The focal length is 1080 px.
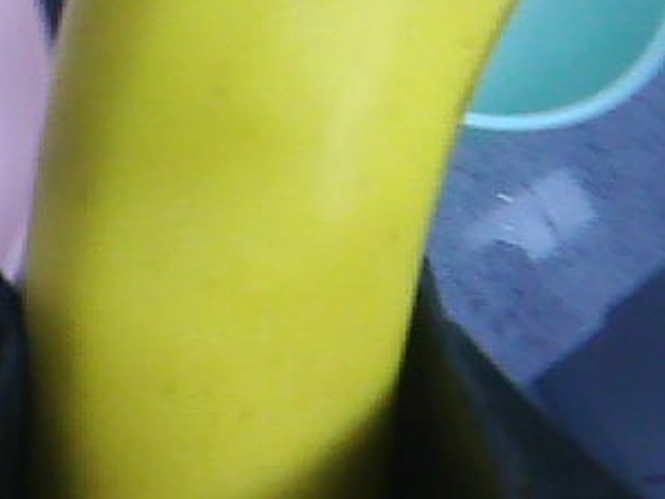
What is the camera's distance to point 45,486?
0.109 metres

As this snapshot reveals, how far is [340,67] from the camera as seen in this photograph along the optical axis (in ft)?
0.300

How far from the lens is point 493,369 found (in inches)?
4.12

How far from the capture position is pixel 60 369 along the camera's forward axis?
0.338 feet

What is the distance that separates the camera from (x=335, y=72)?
0.091 m

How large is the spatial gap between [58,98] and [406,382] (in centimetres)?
4.5

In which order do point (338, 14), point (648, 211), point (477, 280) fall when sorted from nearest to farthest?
point (338, 14)
point (477, 280)
point (648, 211)

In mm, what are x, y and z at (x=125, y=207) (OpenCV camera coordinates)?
(-18, -4, 94)

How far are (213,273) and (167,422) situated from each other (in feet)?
0.049

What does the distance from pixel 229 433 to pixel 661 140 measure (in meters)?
0.385

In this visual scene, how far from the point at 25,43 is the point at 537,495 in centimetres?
23.2

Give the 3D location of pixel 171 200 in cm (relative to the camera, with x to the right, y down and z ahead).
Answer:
(-1.4, -0.4, 9.3)

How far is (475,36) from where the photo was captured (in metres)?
0.099

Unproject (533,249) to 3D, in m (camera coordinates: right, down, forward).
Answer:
(0.071, -0.001, 0.398)

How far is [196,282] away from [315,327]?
0.039 feet

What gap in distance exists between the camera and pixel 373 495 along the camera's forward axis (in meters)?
0.111

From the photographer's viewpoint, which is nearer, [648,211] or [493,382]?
[493,382]

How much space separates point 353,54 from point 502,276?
11.86 inches

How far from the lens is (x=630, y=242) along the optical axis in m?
0.426

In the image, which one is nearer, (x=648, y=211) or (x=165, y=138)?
(x=165, y=138)

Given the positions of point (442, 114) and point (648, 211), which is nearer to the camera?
point (442, 114)

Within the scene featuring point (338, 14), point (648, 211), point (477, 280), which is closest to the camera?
point (338, 14)

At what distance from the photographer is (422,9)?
9.3 centimetres
